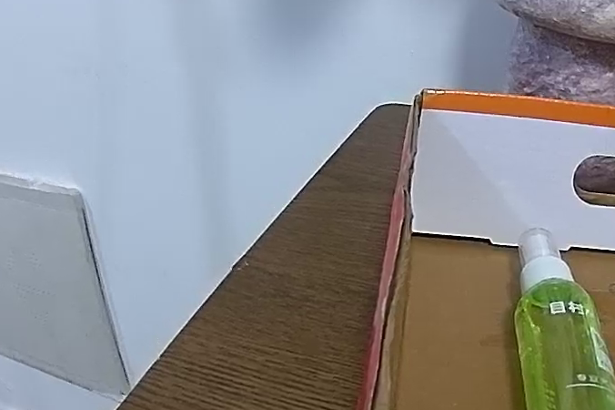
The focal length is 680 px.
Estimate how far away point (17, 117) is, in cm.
66.9
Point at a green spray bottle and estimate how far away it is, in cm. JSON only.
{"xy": [571, 394], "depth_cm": 20.5}
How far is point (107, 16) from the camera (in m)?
0.561
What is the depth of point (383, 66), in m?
0.503
